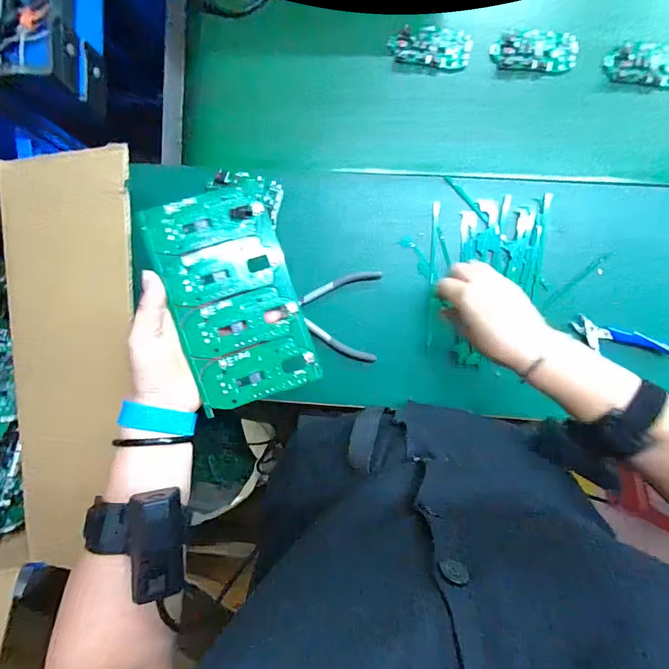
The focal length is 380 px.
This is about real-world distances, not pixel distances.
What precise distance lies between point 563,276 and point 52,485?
71.1 centimetres

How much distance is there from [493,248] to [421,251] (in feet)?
0.30

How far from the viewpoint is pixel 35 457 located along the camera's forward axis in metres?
0.48

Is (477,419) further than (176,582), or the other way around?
(477,419)

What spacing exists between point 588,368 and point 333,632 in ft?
0.96

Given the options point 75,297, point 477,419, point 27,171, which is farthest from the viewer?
point 75,297

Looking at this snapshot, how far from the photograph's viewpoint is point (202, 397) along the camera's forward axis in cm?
33.6

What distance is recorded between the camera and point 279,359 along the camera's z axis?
0.35 meters

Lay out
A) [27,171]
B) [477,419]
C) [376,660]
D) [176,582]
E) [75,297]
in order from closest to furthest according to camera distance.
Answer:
[376,660] → [176,582] → [477,419] → [27,171] → [75,297]

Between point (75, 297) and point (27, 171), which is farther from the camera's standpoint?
point (75, 297)

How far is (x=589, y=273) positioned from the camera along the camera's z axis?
0.48 metres

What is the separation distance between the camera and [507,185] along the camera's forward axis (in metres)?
0.47

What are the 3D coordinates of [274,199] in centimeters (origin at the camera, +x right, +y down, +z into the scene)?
(-7.5, -16.9, 47.6)

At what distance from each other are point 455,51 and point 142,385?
20.19 inches

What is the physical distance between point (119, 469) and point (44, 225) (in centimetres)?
35.8

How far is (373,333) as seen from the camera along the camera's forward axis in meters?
0.51

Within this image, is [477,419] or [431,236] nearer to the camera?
[477,419]

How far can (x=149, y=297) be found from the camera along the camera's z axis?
0.30m

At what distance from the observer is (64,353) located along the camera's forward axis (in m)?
0.51

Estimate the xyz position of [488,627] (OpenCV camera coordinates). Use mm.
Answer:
(60, 113, 147)

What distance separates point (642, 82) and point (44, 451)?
0.86 m

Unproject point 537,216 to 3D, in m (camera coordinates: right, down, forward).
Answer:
(0.248, -0.144, 0.465)

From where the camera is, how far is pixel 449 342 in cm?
49.5
